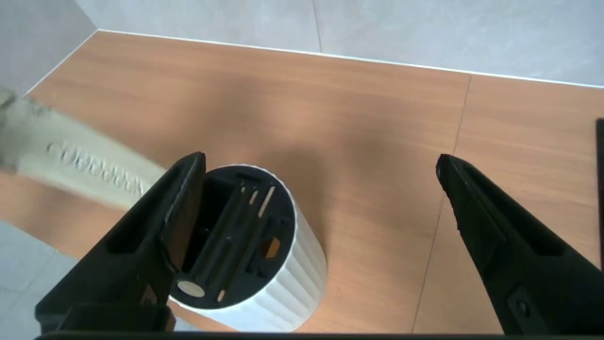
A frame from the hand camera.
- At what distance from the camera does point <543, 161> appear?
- Approximately 48.9 cm
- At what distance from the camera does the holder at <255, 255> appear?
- Approximately 27.8 cm
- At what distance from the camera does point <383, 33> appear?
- Approximately 61.9 cm
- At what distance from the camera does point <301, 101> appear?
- Approximately 66.6 cm
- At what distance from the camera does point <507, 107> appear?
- Approximately 56.1 cm
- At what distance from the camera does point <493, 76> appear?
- Approximately 59.6 cm
